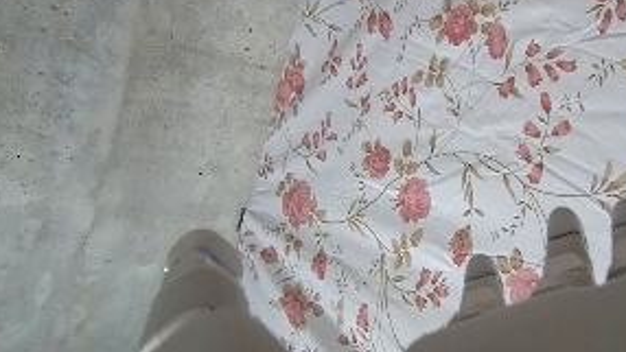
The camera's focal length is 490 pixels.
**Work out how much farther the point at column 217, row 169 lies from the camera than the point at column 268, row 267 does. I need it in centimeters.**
17.7 cm.

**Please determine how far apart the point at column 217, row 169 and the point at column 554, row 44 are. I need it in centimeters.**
78.8 cm.

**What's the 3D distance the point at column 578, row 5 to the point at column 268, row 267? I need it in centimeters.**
68.2 cm.

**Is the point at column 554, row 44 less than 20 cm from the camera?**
No.

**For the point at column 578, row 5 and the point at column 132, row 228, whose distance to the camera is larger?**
The point at column 132, row 228.

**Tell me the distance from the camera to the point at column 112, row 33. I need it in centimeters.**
88.8 cm.

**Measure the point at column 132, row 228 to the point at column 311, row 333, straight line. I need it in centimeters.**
45.8 cm.

